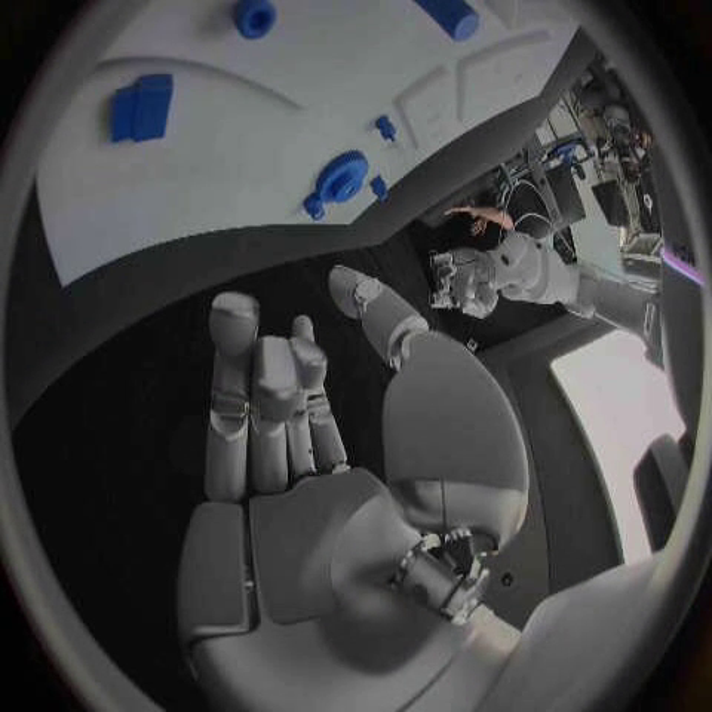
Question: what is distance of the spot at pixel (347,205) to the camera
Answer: 27.5 cm

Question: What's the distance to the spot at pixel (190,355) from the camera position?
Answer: 42.7 cm

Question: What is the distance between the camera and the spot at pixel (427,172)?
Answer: 31.2 cm

